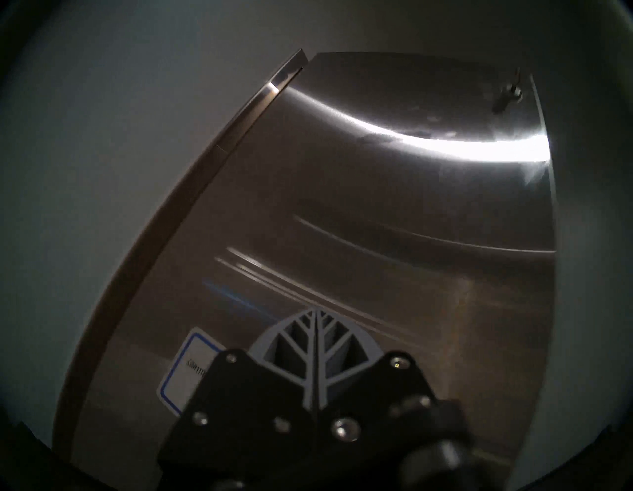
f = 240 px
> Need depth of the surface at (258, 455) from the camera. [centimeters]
4.6
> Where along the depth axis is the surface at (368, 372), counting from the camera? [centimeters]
7.2
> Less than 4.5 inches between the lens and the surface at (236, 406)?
yes
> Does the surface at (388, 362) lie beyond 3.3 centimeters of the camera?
yes
